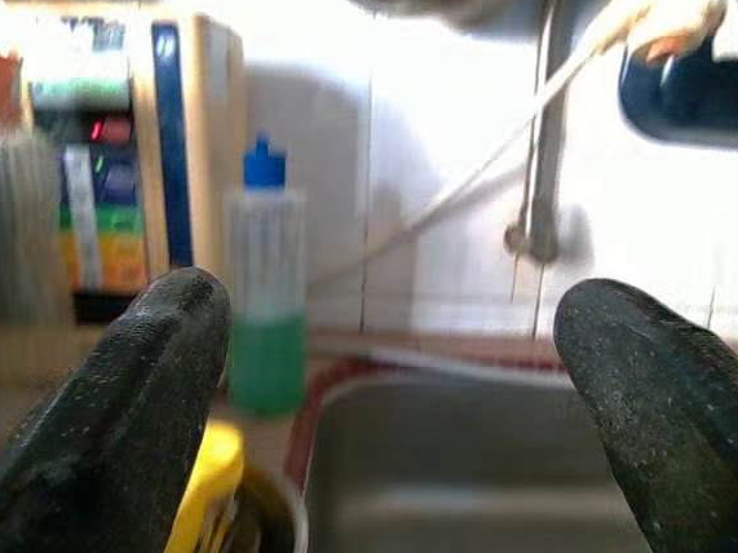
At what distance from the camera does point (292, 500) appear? 10.4 inches
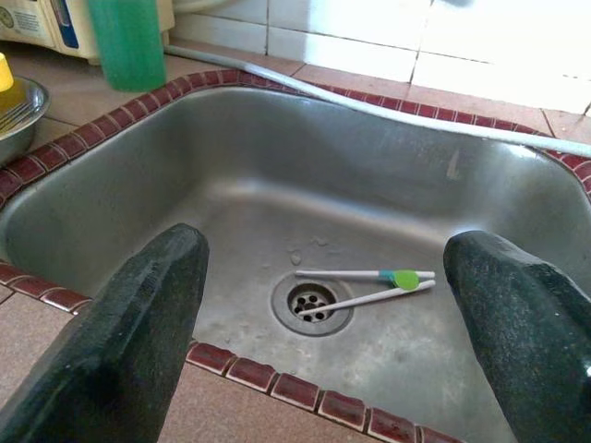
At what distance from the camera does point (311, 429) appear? 5.2 inches
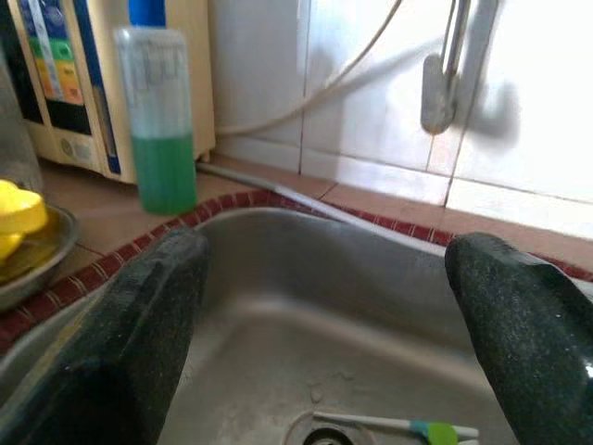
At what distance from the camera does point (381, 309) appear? 16.0 inches
